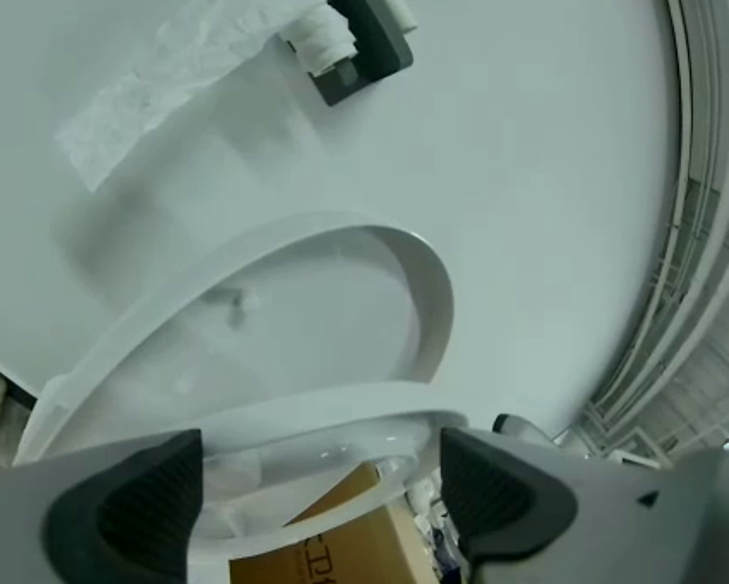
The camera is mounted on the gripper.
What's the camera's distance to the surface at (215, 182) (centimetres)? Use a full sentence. The camera is separated from the surface at (215, 182) by 31.8 cm.
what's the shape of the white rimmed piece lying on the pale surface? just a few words oval with a raised rim
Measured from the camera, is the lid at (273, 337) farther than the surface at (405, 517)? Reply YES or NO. NO.
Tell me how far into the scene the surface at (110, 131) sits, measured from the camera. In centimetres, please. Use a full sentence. The z-distance from the camera to the surface at (110, 131) is 14.8 cm.
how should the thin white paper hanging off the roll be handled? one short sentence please pinch it gently and avoid tugging hard, since thin paper can tear.
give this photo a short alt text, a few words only gripper reaching over white toilet-seat-like parts
